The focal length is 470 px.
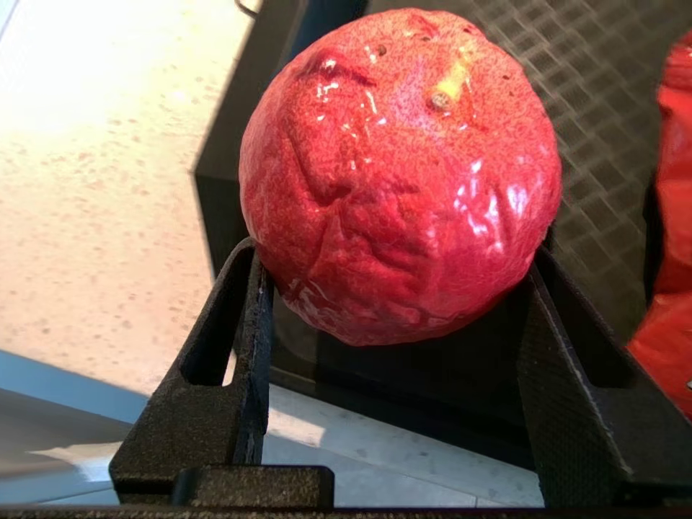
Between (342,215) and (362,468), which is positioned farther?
(362,468)

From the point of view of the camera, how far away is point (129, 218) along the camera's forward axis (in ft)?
0.791

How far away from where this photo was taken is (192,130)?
0.247 metres

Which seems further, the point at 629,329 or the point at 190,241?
the point at 190,241

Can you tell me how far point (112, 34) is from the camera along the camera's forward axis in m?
0.295

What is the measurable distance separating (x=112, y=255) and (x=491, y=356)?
189 mm

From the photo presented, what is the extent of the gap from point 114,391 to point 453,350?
0.153 m

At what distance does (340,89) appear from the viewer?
0.279 ft

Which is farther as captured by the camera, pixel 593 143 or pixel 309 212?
pixel 593 143

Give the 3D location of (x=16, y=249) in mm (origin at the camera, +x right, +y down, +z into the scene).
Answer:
(-185, -6, 261)

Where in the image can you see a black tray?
[610, 107]

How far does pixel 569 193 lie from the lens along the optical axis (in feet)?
0.573

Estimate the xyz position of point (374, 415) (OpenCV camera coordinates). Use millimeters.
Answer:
(10, 56, 165)

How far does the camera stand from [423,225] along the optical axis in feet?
0.259

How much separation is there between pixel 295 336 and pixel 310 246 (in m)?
0.096

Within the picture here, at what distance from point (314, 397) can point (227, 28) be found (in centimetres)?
21.1

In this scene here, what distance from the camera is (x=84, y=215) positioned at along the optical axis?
252 millimetres

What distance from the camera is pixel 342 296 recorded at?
91 mm
